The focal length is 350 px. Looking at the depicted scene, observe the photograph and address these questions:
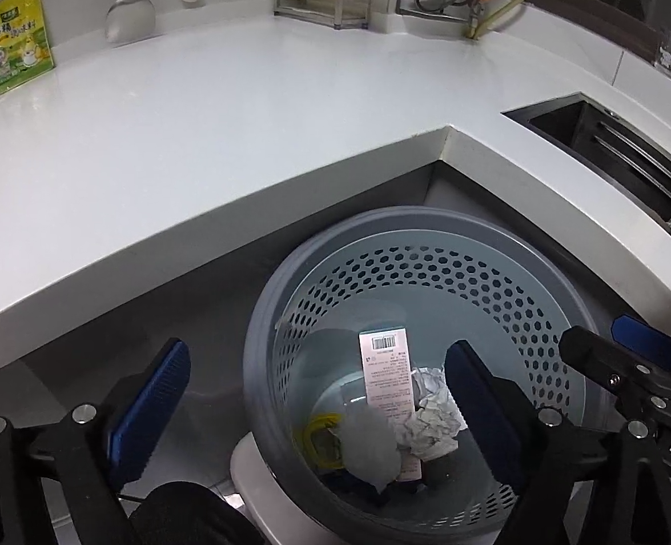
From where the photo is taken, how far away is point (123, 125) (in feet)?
0.750

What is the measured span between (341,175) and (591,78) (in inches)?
28.26

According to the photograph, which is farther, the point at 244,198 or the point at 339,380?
the point at 339,380

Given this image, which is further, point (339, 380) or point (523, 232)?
point (339, 380)

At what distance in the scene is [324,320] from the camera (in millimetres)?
324

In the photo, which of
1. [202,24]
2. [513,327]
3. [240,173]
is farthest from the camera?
[202,24]

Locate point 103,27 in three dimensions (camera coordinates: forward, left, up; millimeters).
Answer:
(413, 421, 440)

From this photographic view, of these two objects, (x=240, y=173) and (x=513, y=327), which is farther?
(x=513, y=327)

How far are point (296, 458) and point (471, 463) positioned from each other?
11.73 inches

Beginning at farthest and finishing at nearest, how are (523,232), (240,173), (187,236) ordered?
(523,232), (240,173), (187,236)

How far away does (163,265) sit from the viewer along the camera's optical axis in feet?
0.562

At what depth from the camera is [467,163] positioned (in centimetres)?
27.8

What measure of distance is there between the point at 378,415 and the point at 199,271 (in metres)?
0.270

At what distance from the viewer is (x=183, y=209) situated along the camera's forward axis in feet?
0.554

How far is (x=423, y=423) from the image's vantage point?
1.237ft

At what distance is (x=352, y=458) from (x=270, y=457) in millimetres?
232

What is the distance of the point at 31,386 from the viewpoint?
6.12 inches

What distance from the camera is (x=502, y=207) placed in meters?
0.285

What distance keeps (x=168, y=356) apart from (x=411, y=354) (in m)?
0.359

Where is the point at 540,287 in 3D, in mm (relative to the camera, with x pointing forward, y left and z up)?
(272, -181, -16)

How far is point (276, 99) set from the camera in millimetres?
271

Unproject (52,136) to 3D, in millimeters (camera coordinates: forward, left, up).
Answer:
(217, 249, 115)

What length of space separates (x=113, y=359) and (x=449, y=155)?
1.028 ft
